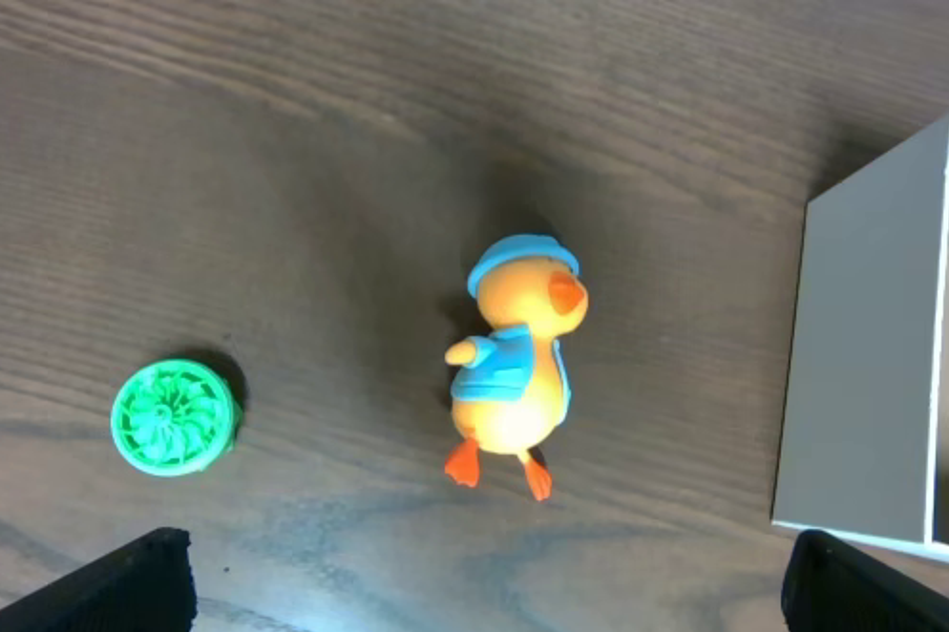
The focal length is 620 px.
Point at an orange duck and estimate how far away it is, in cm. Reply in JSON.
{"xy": [514, 363], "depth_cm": 27.1}
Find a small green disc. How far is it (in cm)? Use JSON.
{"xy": [176, 415], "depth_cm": 27.6}
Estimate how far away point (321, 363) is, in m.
0.312
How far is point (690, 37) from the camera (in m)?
0.376
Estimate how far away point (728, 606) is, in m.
0.315
